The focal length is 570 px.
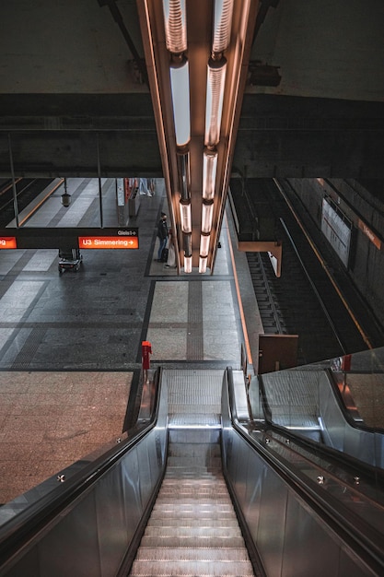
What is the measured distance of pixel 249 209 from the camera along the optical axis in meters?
11.6

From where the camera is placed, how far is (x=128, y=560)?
11.5 feet

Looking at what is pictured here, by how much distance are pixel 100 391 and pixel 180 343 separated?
219 centimetres

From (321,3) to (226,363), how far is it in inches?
252

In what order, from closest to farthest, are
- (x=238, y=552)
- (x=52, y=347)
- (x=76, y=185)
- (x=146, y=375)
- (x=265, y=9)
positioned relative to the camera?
(x=238, y=552) → (x=265, y=9) → (x=146, y=375) → (x=52, y=347) → (x=76, y=185)

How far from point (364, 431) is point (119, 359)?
684 centimetres

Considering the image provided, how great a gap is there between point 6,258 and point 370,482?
13.6 m

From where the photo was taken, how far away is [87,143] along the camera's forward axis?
9.43 meters

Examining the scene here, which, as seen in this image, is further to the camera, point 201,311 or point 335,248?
point 335,248

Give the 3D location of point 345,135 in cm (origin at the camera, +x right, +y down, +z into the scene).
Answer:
(241, -239, 893)

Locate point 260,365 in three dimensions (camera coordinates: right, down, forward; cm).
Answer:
(99, 111, 823)

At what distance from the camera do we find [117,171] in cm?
962

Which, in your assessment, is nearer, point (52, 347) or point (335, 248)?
point (52, 347)

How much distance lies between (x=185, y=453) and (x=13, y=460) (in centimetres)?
239

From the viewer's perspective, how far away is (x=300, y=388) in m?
5.91

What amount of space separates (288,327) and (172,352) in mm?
2748

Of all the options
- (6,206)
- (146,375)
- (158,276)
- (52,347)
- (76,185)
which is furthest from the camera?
(76,185)

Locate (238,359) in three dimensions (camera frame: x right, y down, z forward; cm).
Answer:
(83, 129, 1027)

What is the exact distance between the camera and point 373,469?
2.90 metres

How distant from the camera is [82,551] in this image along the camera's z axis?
2596 millimetres

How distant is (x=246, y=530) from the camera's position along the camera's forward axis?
4.22 m

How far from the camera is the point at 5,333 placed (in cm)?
1107

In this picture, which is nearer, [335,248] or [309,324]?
[309,324]
